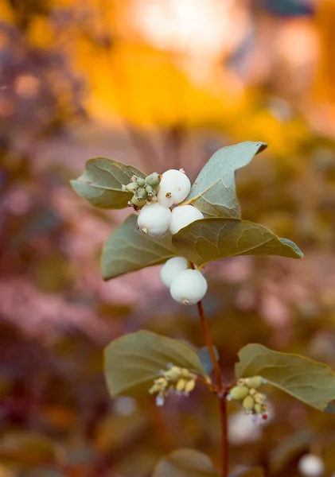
Planning a pinch grasp on the round white berry at (188, 287): how wide is it, in cm?
Answer:
The round white berry at (188, 287) has a width of 1.2 centimetres.
distance from the round white berry at (188, 287) to the green leaf at (229, 241), in cm?
Answer:
The 3D distance between the round white berry at (188, 287) and the green leaf at (229, 241) comes to 2.0 centimetres.
Guess how far the green leaf at (229, 241) is from the lens. Measure in cm.
Answer:
Along the camera's viewing axis, the green leaf at (229, 241) is 26.0 centimetres out.
Next: overall length of the green leaf at (229, 241). Measure in cm.
Answer:
Judging from the image, the green leaf at (229, 241) is about 4.1 centimetres long.
